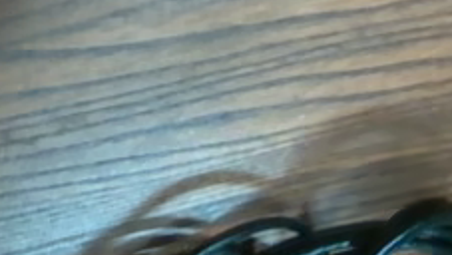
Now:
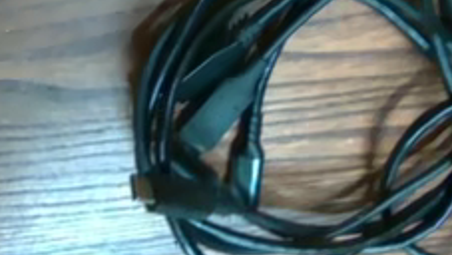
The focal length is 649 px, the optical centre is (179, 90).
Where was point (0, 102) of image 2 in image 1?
out of view
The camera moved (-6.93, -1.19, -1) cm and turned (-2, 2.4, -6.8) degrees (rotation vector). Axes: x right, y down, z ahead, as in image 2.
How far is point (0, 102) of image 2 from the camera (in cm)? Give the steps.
Match in image 1: out of view, so can't triangulate
Estimated depth ~ 20.7 cm
